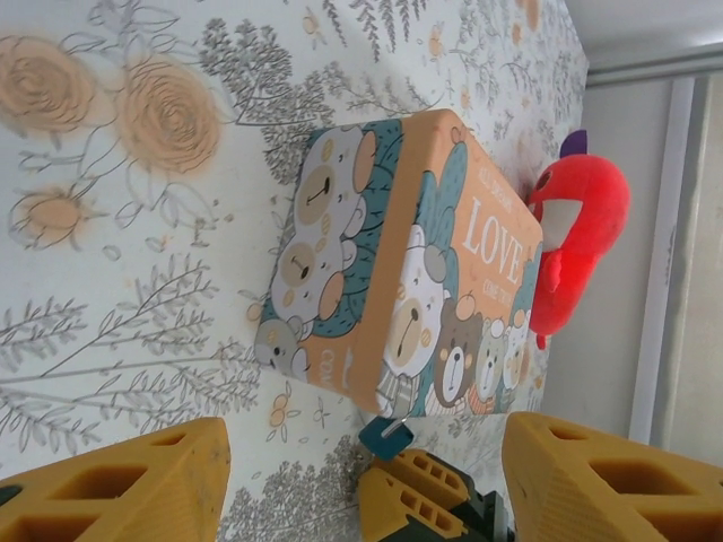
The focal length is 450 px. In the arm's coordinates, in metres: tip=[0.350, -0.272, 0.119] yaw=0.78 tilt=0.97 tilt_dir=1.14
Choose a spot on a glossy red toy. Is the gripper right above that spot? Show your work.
Glossy red toy: pixel (576, 226)
Spot straight below the gripper: (121, 346)
Gap right in the image ≈ 0.398 m
Gap up in the image ≈ 0.023 m
Image right, in the arm's axes = (cos(yaw), sin(yaw)) = (cos(0.78), sin(0.78)) = (0.711, 0.703)
Image up, in the arm's axes = (-sin(yaw), cos(yaw)) = (-0.703, 0.711)
Move = gap right * image right + gap up * image up = 0.398 * (0.711, 0.703) + 0.023 * (-0.703, 0.711) = (0.267, 0.296) m
Target = tip + move = (0.350, -0.272) + (0.267, 0.296) = (0.617, 0.024) m
Distance to move = sqrt(0.267^2 + 0.296^2) = 0.399 m
Lined up (within 0.02 m)? 0.399 >= 0.02, so no
